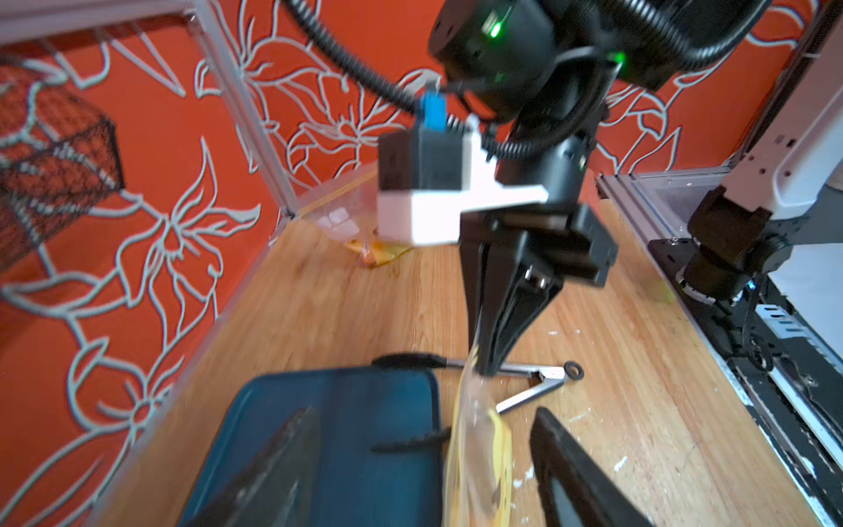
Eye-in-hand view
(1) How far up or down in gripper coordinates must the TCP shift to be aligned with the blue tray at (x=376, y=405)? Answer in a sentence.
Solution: It's 23.3cm down.
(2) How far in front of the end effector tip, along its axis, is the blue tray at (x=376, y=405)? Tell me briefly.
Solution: 18.5cm forward.
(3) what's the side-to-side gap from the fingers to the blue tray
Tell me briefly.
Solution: 6.3cm to the left or so.
